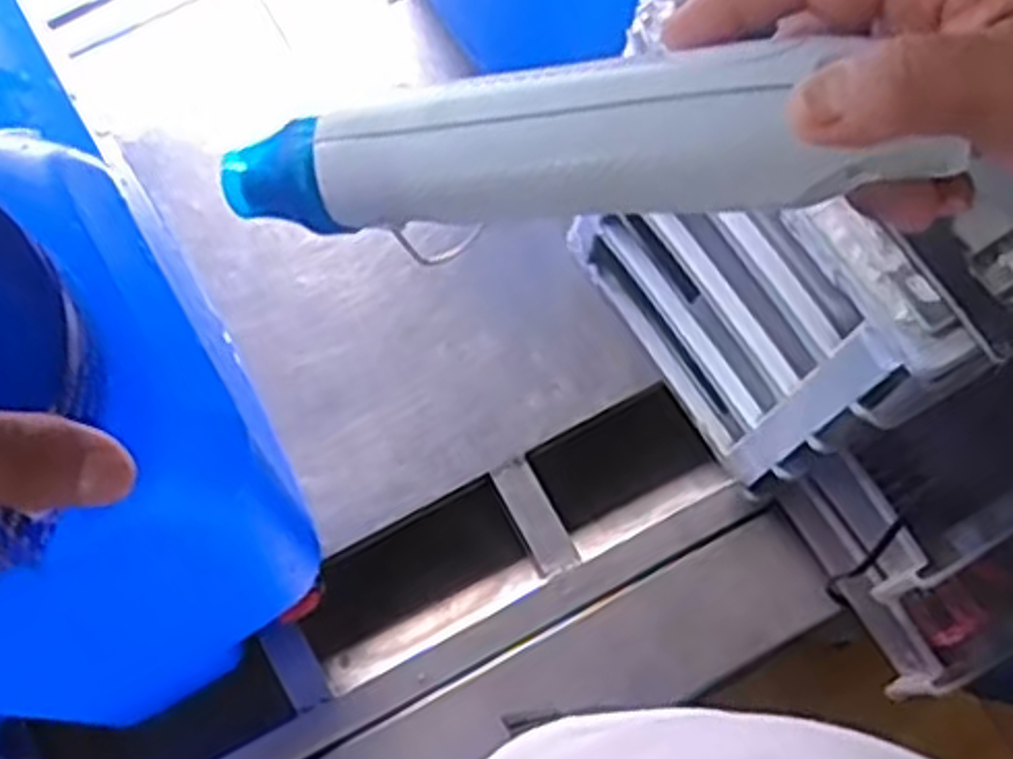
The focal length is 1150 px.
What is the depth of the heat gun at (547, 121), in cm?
33.7
